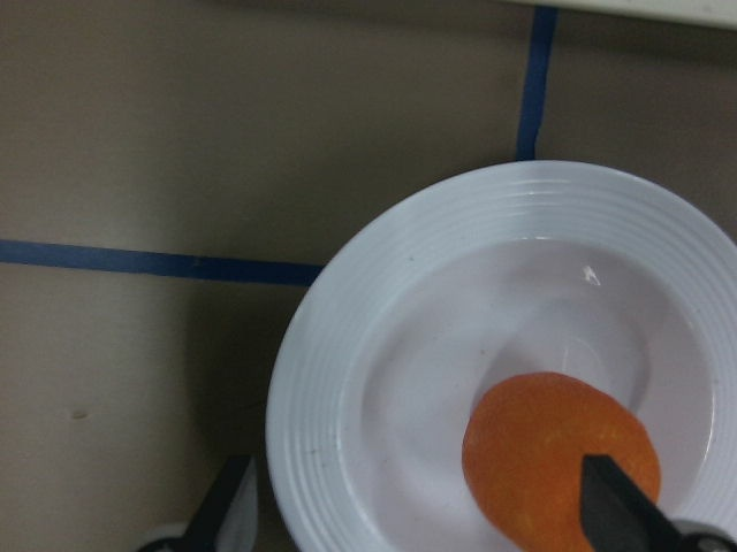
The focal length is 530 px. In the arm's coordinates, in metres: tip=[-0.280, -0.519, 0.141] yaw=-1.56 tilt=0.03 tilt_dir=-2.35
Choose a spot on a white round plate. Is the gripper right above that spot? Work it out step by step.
White round plate: pixel (364, 426)
Where the gripper would land: (394, 368)
Offset right in the picture ≈ -0.015 m
Offset up in the picture ≈ -0.027 m
Picture right, in the arm's axes = (cos(yaw), sin(yaw)) = (cos(-1.56), sin(-1.56)) = (0.011, -1.000)
Picture up, in the arm's axes = (-sin(yaw), cos(yaw)) = (1.000, 0.011)
Move = offset right · picture right + offset up · picture up = -0.015 · (0.011, -1.000) + (-0.027) · (1.000, 0.011) = (-0.027, 0.015) m
Goal = tip + move = (-0.280, -0.519) + (-0.027, 0.015) = (-0.307, -0.504) m
Length of the move = √((-0.027)² + 0.015²) = 0.031 m
Lined up (within 0.02 m)? 0.031 ≥ 0.02, so no
